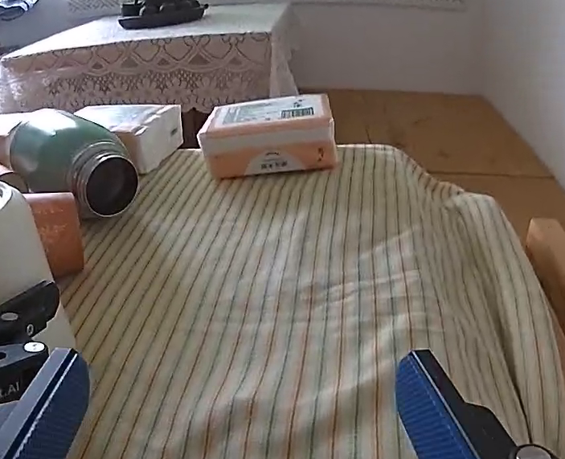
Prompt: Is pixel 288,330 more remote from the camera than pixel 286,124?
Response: Nope

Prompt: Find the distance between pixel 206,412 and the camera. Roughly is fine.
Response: 8 inches

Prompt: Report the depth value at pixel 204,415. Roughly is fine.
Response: 8 inches

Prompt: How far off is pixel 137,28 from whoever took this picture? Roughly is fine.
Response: 48 inches

